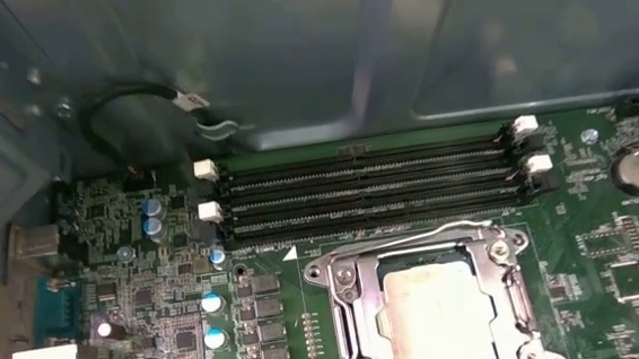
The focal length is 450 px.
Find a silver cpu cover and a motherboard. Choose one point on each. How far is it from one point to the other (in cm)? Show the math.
Silver cpu cover: pixel (446, 315), depth ≈ 18.5 cm
Motherboard: pixel (479, 273), depth ≈ 19.2 cm
Difference in the image plane ≈ 2.3 cm
Depth difference = 19.2 - 18.5 = 0.7 cm
Distance = √(difference in the image plane² + depth difference²) = √(2.3² + 0.7²) = 2.4 cm
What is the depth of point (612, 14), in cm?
16.6
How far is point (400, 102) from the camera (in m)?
0.199
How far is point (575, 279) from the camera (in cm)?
19.9
